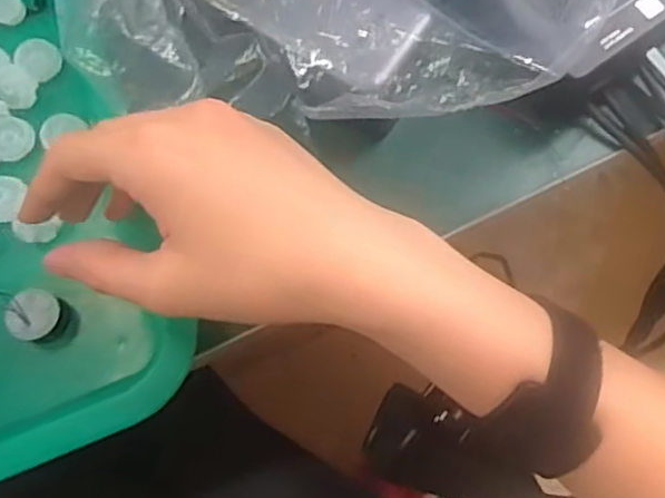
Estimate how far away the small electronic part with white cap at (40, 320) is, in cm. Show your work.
Edge pixels: (3, 318), (78, 318)
Real span ≈ 3.2 cm
Apparent span = 78 - 3 = 75 px
Focal length ≈ 720 px
Distance = focal length · real span / apparent span = 720 · 3.2 / 75 = 30.7 cm
